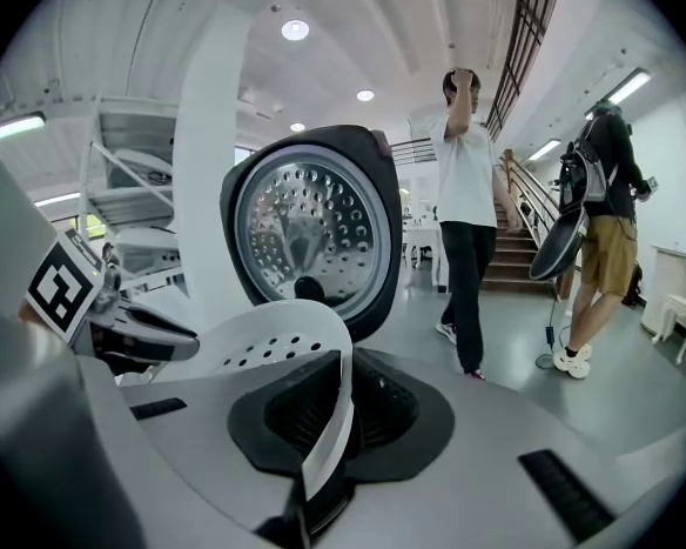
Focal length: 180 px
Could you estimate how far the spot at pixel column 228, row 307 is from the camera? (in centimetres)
Approximately 73.6 centimetres.
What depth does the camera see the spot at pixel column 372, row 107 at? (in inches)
Roughly 165.0 inches from the viewpoint.
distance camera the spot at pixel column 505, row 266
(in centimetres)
179.1 centimetres.
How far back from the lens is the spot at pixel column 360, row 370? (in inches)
About 3.6 inches.
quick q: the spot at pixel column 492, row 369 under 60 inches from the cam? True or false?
true
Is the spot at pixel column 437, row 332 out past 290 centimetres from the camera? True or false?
false
